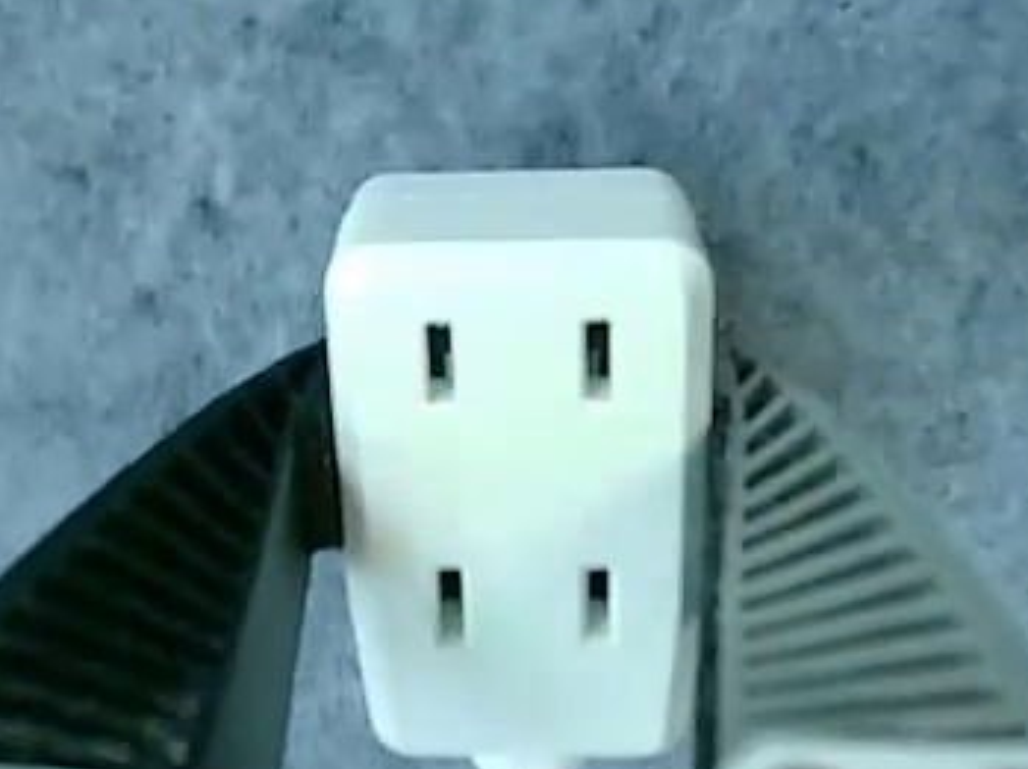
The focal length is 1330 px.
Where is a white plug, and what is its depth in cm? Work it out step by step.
Pixel: (522, 316)
Endpoints: (344, 481), (703, 473)
Apparent size = √((703 − 344)² + (481 − 473)²) = 359 px
Real size ≈ 3.1 cm
Distance = focal length × real size ÷ apparent size = 1330 × 3.1 ÷ 359 = 11.5 cm
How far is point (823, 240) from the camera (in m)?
0.131
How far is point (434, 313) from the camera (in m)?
0.110
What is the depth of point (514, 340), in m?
0.111
